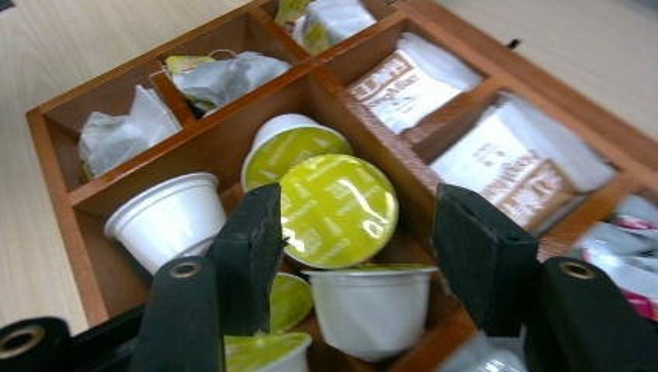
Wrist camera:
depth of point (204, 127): 151 millimetres
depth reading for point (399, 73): 178 millimetres
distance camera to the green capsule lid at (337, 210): 139 millimetres
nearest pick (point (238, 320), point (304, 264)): point (238, 320)
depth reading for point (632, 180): 124 millimetres
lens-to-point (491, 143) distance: 146 millimetres
